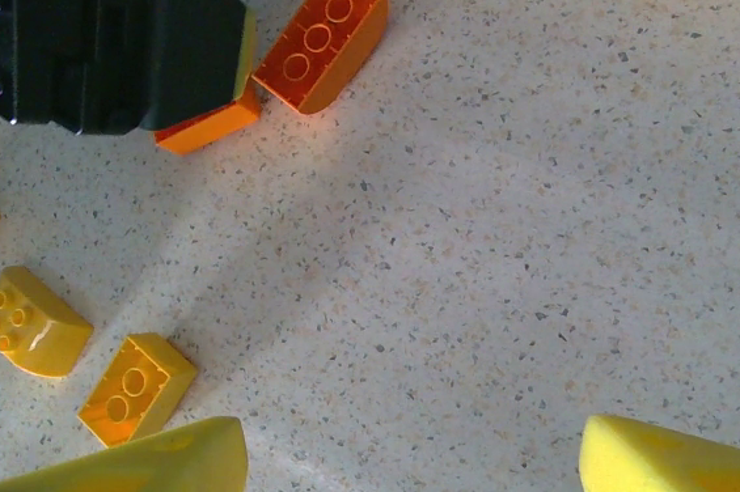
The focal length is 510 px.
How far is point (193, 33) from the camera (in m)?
0.173
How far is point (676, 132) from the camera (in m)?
0.204
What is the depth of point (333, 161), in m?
0.243
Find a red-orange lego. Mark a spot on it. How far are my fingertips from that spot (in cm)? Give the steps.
Where the fingertips would meet: at (411, 441), depth: about 9.3 cm
Red-orange lego: at (339, 24), depth: about 22.5 cm
Forward = object depth - fingertip depth = 22.5 - 9.3 = 13.2 cm
Right of the fingertips: about -3.0 cm
Down from the fingertips: about -13.5 cm
Distance = sqrt(forward^2 + right^2 + down^2) = sqrt(13.2^2 + (-3.0)^2 + (-13.5)^2) = 19.1 cm
